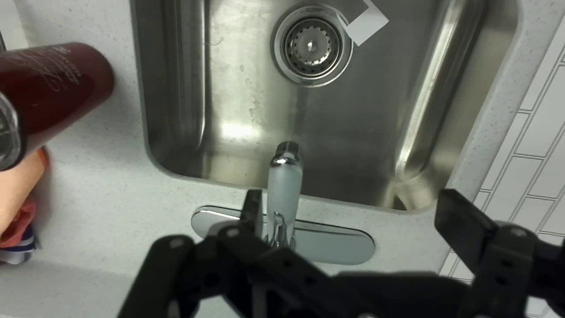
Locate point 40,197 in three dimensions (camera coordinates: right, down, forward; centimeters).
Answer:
(-35.4, 5.5, 47.1)

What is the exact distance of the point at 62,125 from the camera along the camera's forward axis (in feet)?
0.98

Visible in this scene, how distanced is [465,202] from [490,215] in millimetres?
319

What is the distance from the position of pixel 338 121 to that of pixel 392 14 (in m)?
0.17

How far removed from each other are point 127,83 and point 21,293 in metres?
0.39

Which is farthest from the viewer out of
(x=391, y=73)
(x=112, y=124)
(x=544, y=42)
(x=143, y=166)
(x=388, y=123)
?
(x=388, y=123)

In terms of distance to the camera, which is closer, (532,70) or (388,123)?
(532,70)

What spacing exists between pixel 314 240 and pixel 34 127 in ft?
1.09

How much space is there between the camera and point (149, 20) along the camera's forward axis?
381 millimetres

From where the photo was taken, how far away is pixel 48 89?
27.6cm

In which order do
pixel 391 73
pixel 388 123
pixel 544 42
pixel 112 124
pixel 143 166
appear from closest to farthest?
pixel 544 42
pixel 112 124
pixel 143 166
pixel 391 73
pixel 388 123

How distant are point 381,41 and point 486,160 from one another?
0.702 feet

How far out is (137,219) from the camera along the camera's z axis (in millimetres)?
472

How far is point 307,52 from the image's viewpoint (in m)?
0.49

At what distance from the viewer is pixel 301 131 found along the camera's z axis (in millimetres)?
539

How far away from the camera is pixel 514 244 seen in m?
0.11

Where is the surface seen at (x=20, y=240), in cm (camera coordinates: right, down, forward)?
(-39.8, 12.2, 49.1)

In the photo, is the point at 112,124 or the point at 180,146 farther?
the point at 180,146

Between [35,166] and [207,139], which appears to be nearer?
[35,166]

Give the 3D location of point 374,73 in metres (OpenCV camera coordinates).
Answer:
(0.134, -0.129, 0.483)

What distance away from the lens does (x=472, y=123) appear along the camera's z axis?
0.36 m

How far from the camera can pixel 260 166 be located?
52.9cm

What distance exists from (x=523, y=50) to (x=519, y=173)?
0.14m
